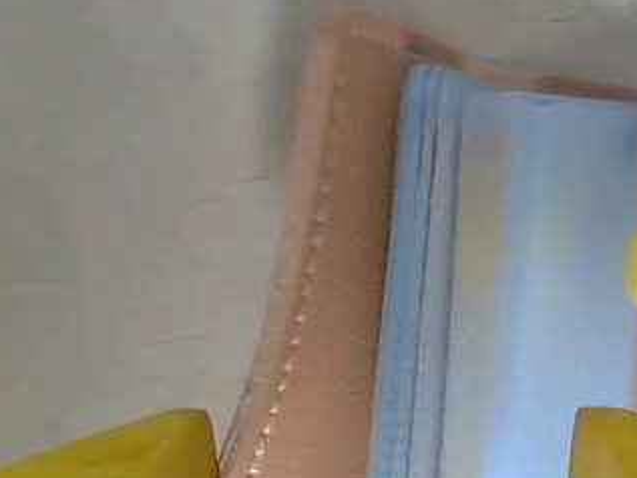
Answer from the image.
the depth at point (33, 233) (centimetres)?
Roughly 11.3 centimetres.
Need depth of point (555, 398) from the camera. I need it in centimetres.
Roughly 18.8 centimetres.
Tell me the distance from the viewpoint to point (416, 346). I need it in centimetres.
Roughly 15.2 centimetres.
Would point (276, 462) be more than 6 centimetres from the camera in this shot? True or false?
True.
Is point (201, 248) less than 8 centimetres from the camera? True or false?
False.
